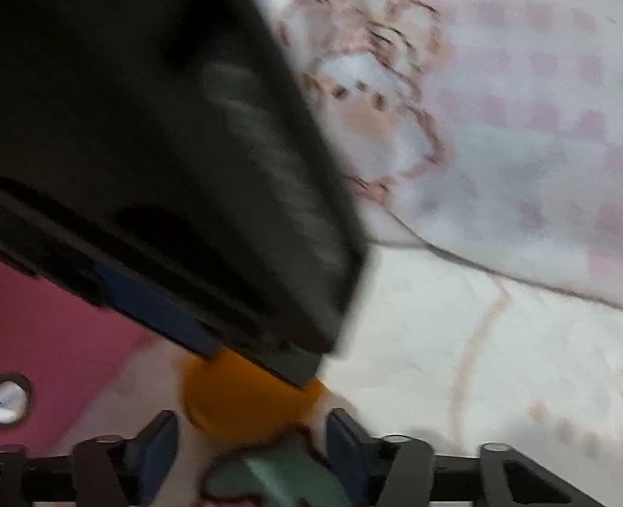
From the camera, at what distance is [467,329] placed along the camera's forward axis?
0.629ft

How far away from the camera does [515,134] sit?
0.703ft

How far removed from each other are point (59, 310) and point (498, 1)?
281mm

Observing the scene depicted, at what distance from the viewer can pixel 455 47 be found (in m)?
0.224

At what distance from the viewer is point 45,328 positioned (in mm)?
180

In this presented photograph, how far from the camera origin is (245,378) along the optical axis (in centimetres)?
17.9

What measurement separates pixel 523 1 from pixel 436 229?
0.472 ft

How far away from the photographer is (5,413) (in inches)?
6.35

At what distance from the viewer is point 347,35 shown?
24.3cm

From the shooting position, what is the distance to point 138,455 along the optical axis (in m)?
0.089

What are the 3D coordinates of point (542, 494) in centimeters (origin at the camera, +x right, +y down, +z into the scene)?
(4.7, 4.4, 7.0)

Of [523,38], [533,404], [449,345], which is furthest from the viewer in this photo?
[523,38]

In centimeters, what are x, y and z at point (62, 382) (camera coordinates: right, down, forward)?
(-11.9, 6.0, 18.7)

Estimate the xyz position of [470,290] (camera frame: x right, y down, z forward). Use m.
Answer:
(0.077, 0.016, 0.210)

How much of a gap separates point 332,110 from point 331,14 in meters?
0.063

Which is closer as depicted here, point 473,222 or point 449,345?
point 449,345

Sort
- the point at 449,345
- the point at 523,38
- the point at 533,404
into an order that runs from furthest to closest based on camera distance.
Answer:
the point at 523,38, the point at 449,345, the point at 533,404

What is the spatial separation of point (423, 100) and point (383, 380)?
5.86 inches

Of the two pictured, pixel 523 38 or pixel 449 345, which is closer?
pixel 449 345

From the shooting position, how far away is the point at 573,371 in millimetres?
168

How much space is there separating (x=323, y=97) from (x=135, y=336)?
0.548 feet

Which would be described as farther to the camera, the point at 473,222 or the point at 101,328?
the point at 473,222

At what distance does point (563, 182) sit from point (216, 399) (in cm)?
19.9
